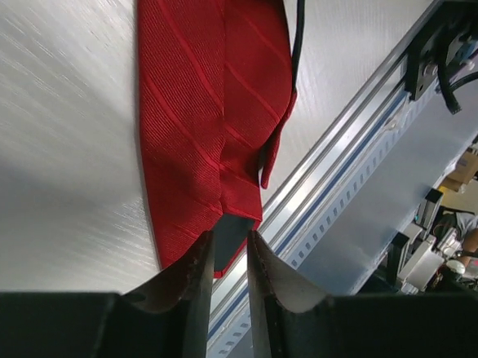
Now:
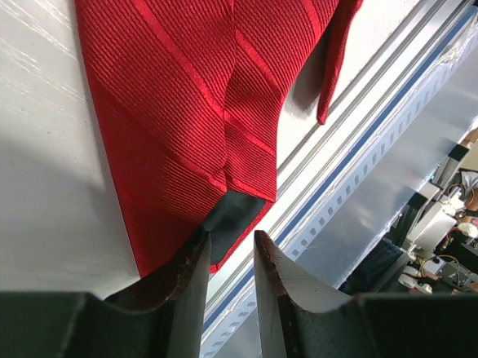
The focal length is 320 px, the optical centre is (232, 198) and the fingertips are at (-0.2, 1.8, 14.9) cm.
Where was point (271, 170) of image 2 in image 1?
[256, 198]
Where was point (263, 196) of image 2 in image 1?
[252, 217]
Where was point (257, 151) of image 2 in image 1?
[244, 186]
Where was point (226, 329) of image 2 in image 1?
[223, 346]
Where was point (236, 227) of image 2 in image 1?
[234, 241]
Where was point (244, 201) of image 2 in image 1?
[237, 221]
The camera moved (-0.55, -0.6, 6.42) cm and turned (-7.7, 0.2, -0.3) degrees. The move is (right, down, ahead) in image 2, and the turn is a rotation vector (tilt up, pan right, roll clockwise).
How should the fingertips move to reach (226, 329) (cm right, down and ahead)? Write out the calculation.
Same point in image 1: (223, 346)
Lens distortion: small
Without the rotation = (223, 346) rotated by (7.7, -0.2, 0.3) degrees = (222, 297)
Disparity in y = 297 − 329 = -32 px
Pixels from centre = 297 − 198 = 99 px
Depth = (focal length × move down − pixels from centre × move ahead) ÷ disparity = (320 × (-0.6) − 99 × 6.42) ÷ (-32) = (-192 − 635.58) ÷ (-32) = -827.58 ÷ (-32) = 25.9 cm
Right of the camera = (x − centre x) × depth ÷ focal length = (226 − 232) × 25.9 ÷ 320 = -0.5 cm
Down from the camera = (y − centre y) × depth ÷ focal length = (329 − 198) × 25.9 ÷ 320 = 10.6 cm
Offset = (right, down, depth) − fingertips = (-0.5, 10.6, 25.9) − (-0.2, 1.8, 14.9) = (-0.3, 8.8, 11.0) cm
If I closed now, would that point be between the fingertips? no
